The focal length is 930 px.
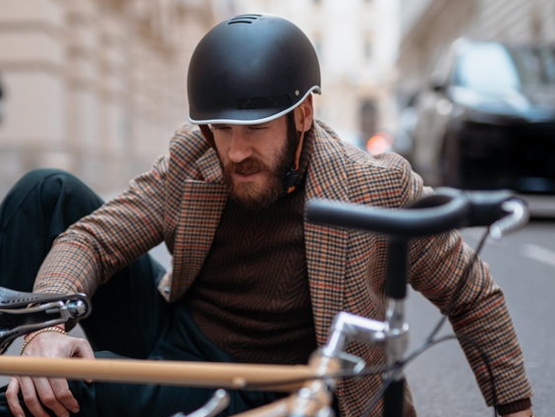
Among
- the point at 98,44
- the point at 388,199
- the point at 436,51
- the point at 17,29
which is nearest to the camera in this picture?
the point at 388,199

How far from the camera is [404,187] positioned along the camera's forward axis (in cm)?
224

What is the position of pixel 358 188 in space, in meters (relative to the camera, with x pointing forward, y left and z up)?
(2.23, -0.19, 0.05)

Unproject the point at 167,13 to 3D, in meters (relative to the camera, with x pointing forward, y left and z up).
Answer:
(37.23, 4.43, 7.84)

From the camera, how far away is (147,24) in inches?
1203

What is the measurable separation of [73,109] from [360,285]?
57.8 ft

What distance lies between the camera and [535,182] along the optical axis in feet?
30.6

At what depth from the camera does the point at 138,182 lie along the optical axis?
2.58m

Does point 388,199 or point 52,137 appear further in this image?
point 52,137

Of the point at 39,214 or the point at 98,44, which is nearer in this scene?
the point at 39,214

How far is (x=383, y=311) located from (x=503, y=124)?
7.11 m

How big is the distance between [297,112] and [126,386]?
785 millimetres

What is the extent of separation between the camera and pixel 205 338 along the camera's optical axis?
98.8 inches

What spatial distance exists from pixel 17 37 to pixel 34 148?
1925 mm

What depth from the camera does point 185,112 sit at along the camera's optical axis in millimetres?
43635

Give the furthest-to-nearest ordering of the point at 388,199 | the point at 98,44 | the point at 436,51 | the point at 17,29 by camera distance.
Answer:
the point at 436,51
the point at 98,44
the point at 17,29
the point at 388,199

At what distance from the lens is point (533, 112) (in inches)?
362

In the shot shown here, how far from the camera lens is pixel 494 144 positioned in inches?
359

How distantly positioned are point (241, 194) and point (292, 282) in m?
0.29

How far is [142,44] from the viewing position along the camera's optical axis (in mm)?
30890

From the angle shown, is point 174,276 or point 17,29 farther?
point 17,29

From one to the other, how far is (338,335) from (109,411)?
39.3 inches

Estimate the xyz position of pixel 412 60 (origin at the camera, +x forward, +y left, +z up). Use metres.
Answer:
(52.54, -7.41, 8.19)
